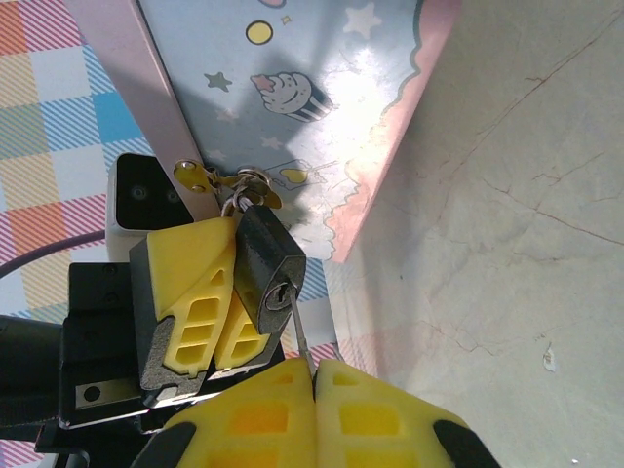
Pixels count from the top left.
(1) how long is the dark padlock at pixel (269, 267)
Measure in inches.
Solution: Somewhere around 1.5in.
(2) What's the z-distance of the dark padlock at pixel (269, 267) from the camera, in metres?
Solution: Approximately 0.112m.
